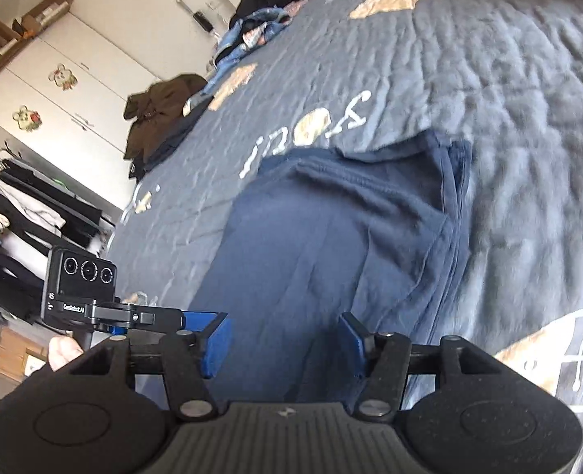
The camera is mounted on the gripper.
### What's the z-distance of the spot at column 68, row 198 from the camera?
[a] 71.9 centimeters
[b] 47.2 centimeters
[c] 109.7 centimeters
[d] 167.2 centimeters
d

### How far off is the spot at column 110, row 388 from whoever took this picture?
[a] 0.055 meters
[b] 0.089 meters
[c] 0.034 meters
a

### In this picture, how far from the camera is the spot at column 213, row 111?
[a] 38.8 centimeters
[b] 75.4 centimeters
b

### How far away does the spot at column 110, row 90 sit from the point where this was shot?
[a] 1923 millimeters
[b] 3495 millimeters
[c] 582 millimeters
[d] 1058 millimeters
a

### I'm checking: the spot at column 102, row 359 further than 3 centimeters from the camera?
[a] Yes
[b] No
a

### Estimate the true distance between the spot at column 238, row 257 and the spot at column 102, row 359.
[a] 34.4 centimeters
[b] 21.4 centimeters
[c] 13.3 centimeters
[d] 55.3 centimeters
b

